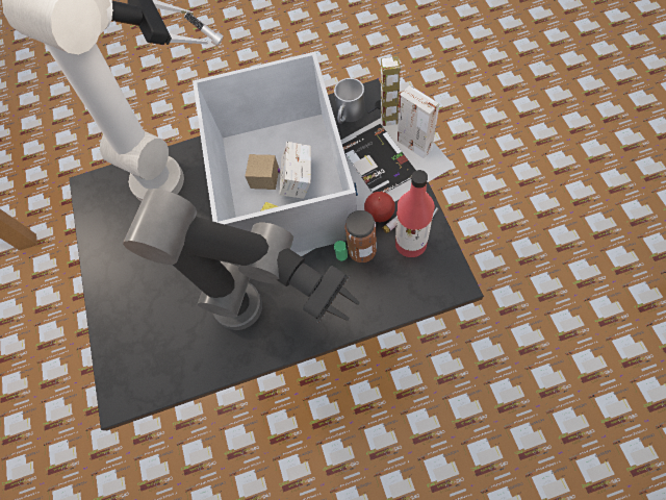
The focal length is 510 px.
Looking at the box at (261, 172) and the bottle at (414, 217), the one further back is the box.
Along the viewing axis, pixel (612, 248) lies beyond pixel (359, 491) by 0.3m.
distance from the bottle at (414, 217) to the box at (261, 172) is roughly 0.4m
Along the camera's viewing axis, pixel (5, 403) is 2.1m out.
